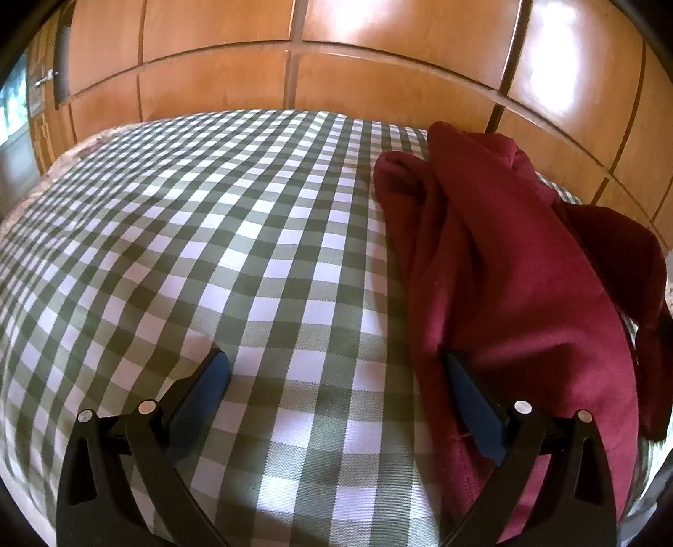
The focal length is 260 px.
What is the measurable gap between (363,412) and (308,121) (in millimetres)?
384

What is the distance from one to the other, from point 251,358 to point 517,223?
0.156 meters

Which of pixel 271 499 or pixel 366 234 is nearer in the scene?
pixel 271 499

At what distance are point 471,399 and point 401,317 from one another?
2.47 inches

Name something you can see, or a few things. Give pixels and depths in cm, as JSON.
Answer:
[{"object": "dark red soft-knit garment", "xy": [517, 269], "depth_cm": 10.8}, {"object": "green-and-white checked cotton sheet", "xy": [253, 261], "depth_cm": 14.9}]

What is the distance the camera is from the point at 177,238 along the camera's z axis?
0.504ft

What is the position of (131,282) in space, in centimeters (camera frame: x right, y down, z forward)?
(-12.7, 0.1, 12.3)

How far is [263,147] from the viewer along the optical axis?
269mm

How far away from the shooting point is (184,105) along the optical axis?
42.2 cm

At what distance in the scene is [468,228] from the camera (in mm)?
148

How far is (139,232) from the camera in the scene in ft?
0.499

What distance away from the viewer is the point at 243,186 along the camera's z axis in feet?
0.676

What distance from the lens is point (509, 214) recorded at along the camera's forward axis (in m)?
0.124

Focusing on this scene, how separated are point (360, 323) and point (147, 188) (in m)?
0.235

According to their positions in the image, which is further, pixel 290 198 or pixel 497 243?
pixel 290 198

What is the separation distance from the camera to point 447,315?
0.395 feet

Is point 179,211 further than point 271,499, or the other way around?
point 179,211

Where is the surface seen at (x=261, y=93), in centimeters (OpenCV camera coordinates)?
(-15.6, -38.8, 41.6)
